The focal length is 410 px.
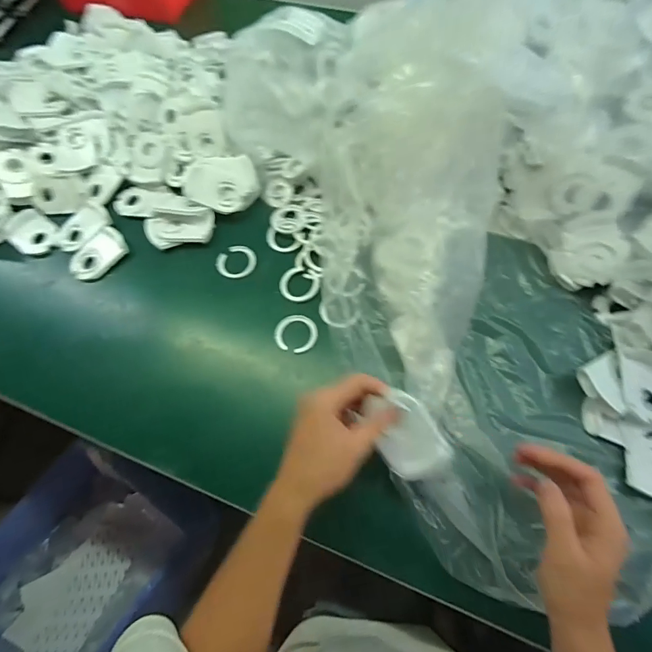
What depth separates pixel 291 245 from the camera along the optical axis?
58.2 centimetres

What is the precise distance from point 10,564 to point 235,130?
1250mm

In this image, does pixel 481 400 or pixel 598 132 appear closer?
pixel 481 400

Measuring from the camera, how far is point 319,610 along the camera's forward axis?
1.817 feet

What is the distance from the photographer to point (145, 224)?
60.9cm

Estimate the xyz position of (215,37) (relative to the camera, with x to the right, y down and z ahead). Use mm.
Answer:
(-217, -569, 803)

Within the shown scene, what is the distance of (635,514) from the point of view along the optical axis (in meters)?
0.399

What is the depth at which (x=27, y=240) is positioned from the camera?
0.633 meters

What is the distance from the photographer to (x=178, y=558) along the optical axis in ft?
3.074

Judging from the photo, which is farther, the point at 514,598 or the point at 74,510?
the point at 74,510

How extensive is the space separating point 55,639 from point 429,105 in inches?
56.69

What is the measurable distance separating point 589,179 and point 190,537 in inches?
39.99

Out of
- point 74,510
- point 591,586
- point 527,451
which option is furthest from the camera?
point 74,510

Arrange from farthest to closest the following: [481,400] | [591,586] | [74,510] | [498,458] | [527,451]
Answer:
1. [74,510]
2. [481,400]
3. [498,458]
4. [527,451]
5. [591,586]

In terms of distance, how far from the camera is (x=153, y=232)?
60.0 cm

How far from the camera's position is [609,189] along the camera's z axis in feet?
1.634

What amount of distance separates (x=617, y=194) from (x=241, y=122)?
50.3 cm

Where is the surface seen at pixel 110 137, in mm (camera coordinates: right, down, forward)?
(-358, -314, 679)

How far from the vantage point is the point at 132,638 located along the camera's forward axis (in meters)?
0.324

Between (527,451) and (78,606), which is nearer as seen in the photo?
(527,451)

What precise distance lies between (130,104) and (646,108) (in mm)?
731

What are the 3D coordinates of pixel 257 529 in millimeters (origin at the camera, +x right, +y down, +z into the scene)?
(-59, 175, 350)

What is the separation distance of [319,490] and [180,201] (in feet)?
1.522
